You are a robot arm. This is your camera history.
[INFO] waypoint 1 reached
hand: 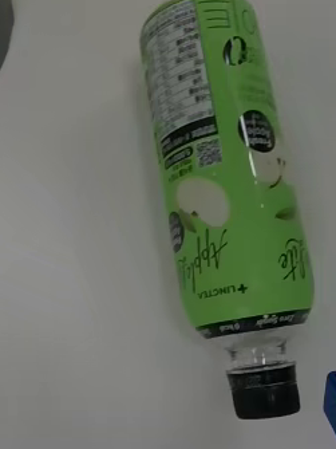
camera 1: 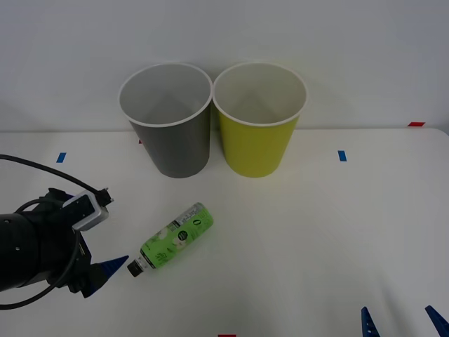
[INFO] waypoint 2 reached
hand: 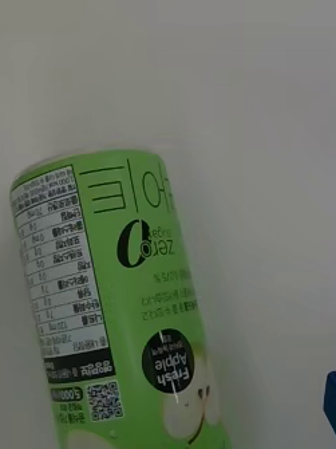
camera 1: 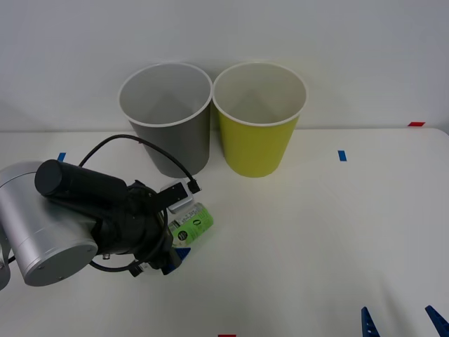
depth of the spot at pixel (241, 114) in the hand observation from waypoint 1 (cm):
24.6
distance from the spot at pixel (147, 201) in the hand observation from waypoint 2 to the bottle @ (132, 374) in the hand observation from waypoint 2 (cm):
6.0
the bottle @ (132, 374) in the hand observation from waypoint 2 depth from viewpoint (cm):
17.2
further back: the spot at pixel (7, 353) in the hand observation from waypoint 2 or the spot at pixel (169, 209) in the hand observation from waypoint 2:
spot at pixel (7, 353) in the hand observation from waypoint 2
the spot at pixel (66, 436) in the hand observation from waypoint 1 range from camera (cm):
28.5
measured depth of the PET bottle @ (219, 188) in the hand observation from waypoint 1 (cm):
23.8
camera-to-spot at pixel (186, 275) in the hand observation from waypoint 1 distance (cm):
24.4
